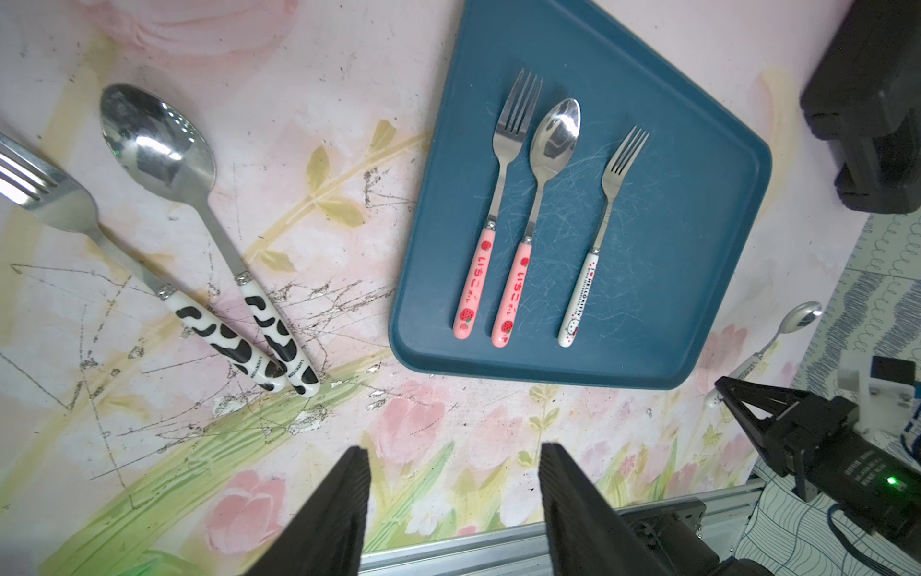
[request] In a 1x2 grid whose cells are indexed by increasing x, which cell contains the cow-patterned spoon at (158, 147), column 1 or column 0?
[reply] column 0
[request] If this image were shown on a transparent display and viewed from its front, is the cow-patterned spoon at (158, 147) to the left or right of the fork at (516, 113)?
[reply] left
